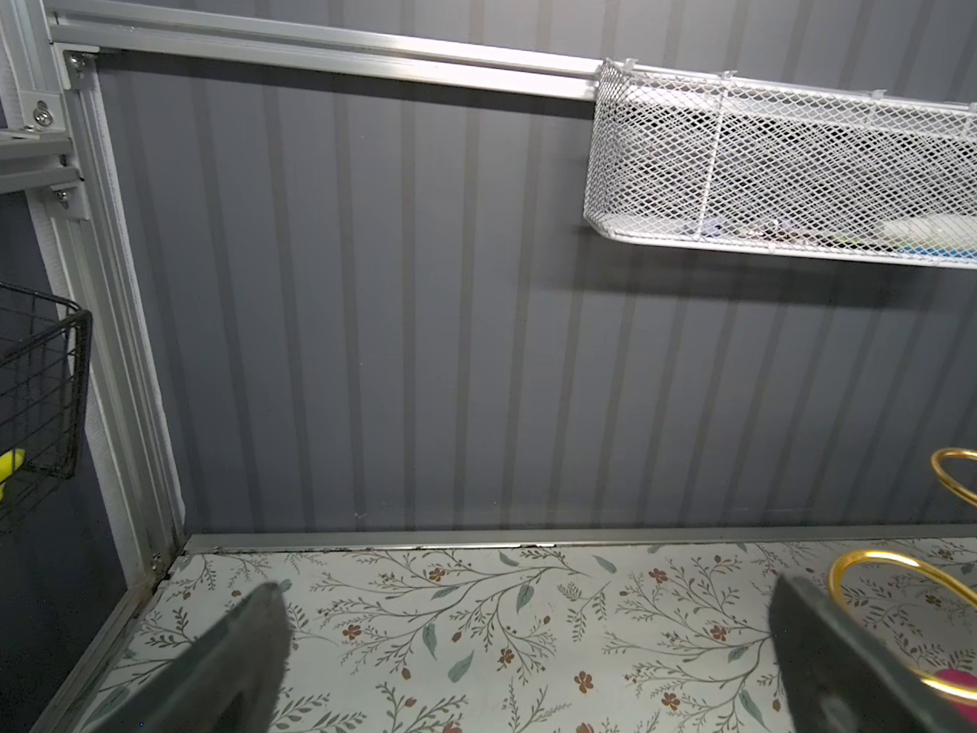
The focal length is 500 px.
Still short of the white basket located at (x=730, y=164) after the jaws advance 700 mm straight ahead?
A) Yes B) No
B
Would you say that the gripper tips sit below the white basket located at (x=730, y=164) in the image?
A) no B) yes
B
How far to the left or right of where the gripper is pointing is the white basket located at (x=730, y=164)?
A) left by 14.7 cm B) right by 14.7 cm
B
